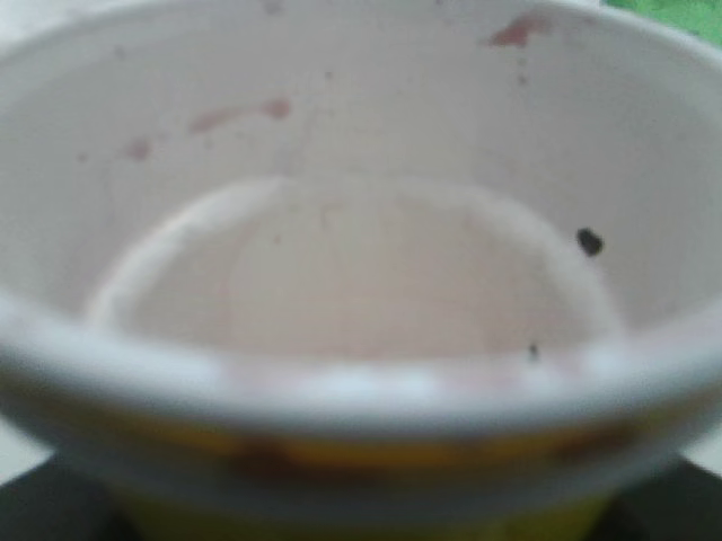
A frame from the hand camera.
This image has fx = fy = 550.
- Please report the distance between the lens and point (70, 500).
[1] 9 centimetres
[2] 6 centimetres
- 2
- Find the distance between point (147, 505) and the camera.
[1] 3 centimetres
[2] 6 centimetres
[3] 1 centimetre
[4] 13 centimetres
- 2
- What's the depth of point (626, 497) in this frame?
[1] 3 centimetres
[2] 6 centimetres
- 2
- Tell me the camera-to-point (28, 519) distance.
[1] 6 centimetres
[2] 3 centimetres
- 1
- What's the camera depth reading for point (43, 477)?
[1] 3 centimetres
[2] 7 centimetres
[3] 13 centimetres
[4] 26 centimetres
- 2
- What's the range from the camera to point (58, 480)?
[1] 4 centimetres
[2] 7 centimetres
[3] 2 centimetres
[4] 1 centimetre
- 2
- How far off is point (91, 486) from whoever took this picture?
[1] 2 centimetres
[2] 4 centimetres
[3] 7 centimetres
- 3
